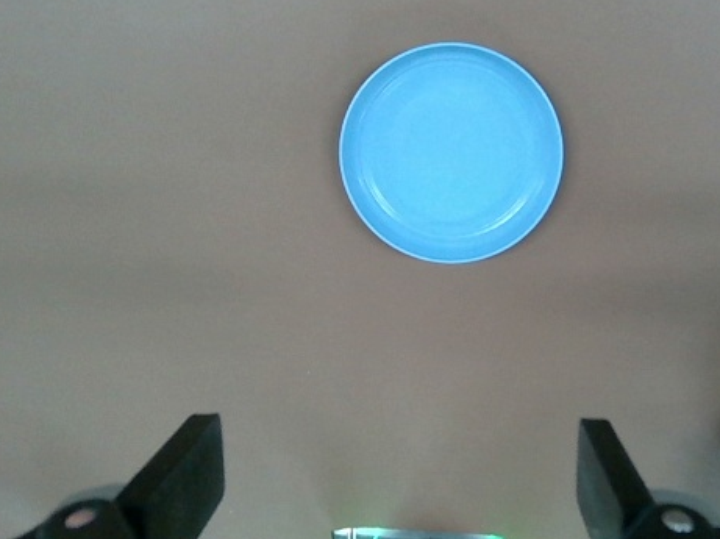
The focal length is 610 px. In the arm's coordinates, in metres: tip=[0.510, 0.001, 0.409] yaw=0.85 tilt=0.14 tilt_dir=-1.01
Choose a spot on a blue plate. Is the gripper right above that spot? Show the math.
Blue plate: pixel (450, 157)
Going straight down, the gripper lands at: (447, 167)
Offset right in the image ≈ 0.003 m
Offset up in the image ≈ 0.010 m
Image right, in the arm's axes = (cos(yaw), sin(yaw)) = (cos(0.85), sin(0.85)) = (0.660, 0.751)
Image up, in the arm's axes = (-sin(yaw), cos(yaw)) = (-0.751, 0.660)
Move = offset right × image right + offset up × image up = 0.003 × (0.660, 0.751) + 0.010 × (-0.751, 0.660) = (-0.006, 0.009) m
Target = tip + move = (0.510, 0.001) + (-0.006, 0.009) = (0.504, 0.010) m
Length of the move = √((-0.006)² + 0.009²) = 0.011 m
Lined up (within 0.02 m)? 0.011 < 0.02, so yes
